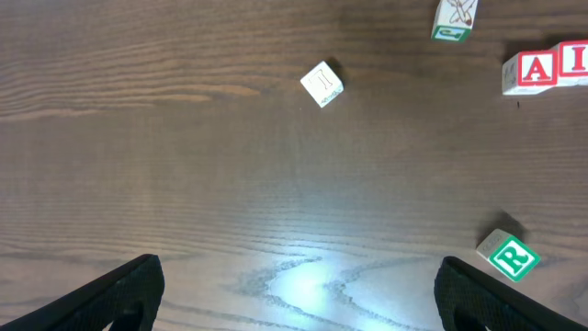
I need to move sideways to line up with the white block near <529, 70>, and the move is 20 cm to the right.
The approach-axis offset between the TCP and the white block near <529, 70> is 19 cm.
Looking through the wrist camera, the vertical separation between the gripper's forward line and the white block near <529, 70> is 3 cm up.
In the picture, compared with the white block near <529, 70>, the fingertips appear lower.
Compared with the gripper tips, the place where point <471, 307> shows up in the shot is lower.
